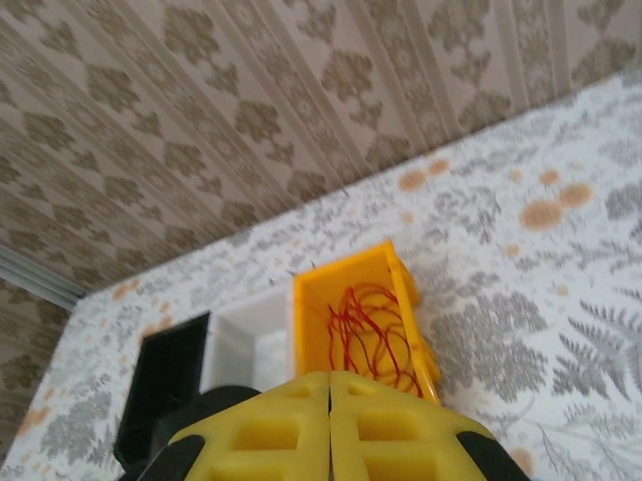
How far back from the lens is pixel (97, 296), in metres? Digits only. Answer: 0.823
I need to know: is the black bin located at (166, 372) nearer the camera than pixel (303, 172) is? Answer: yes
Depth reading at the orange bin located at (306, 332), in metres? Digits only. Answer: 0.405
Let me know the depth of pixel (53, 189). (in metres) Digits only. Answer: 0.661
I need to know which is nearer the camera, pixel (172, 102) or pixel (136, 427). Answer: pixel (136, 427)
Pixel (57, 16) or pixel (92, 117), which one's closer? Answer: pixel (57, 16)
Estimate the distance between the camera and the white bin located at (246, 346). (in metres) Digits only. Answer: 0.506
